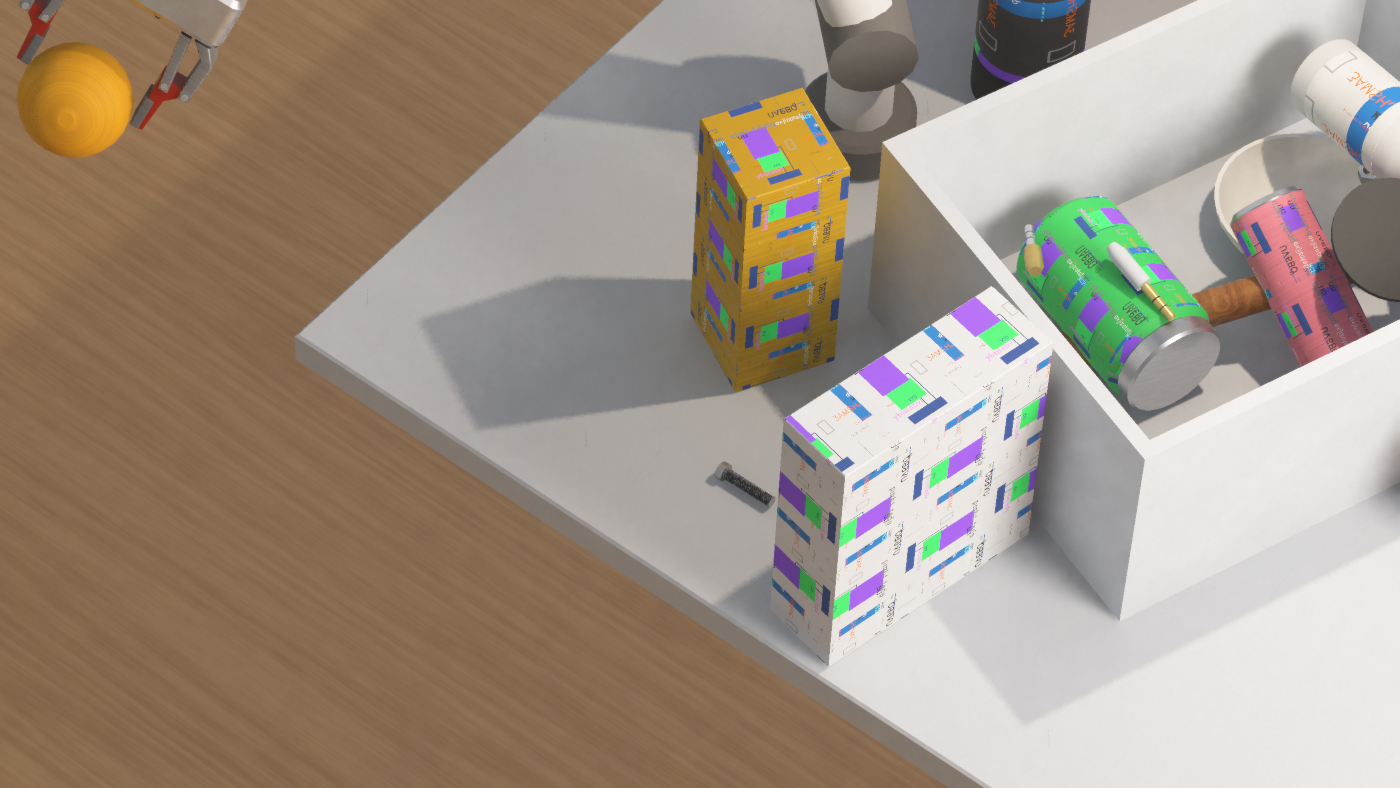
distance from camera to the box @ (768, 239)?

3.52 m.

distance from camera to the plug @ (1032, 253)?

3.60 m.

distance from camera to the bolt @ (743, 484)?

3.57 m.

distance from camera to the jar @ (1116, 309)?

3.59 m.

